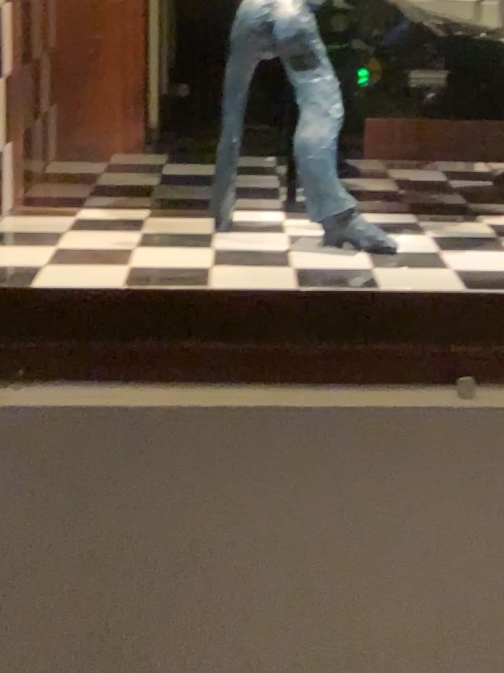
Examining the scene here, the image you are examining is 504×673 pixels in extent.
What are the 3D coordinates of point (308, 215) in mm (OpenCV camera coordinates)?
(112, -239, 2544)

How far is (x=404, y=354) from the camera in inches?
89.4

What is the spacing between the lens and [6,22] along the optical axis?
295 centimetres

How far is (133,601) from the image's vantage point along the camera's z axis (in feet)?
7.42

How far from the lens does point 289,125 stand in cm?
253

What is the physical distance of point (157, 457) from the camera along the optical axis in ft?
7.17

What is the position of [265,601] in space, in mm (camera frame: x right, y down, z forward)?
(27, 457, 2272)

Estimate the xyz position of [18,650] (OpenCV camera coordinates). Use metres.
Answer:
(-0.39, 0.53, 2.28)

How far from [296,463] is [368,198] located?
125cm

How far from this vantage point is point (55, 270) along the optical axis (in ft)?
7.49

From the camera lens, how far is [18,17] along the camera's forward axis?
2957 mm

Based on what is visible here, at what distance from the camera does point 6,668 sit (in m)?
2.29

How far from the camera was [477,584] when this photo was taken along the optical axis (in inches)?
89.4
